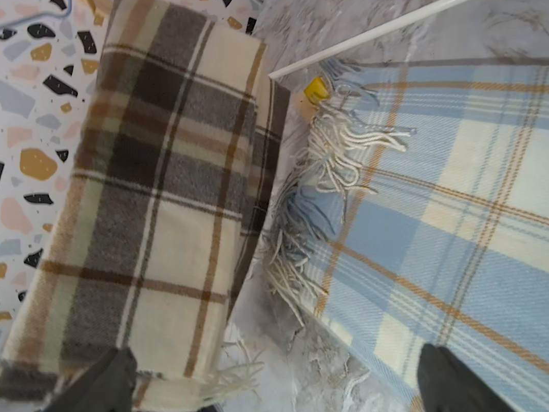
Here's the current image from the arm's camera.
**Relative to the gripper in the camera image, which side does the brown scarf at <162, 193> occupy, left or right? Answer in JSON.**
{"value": "left"}

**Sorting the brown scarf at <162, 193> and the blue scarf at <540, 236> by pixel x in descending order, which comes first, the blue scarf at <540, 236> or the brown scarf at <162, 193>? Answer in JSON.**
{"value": "the blue scarf"}

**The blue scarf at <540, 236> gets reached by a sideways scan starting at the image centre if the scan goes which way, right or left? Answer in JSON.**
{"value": "right"}

